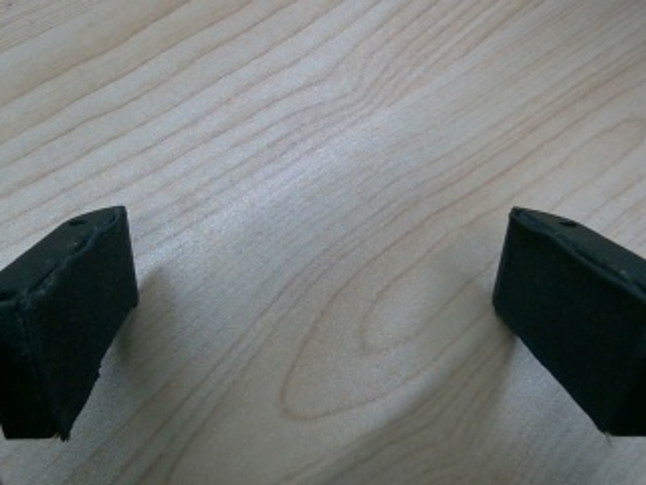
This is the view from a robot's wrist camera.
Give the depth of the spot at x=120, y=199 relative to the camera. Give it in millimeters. 105
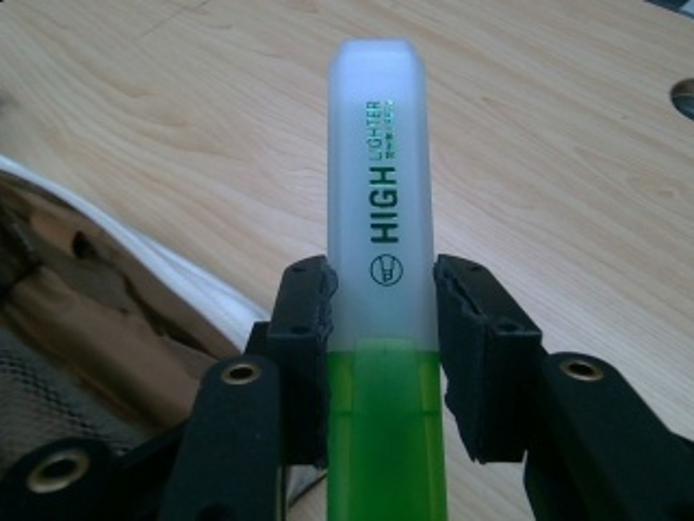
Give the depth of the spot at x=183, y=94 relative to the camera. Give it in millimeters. 368
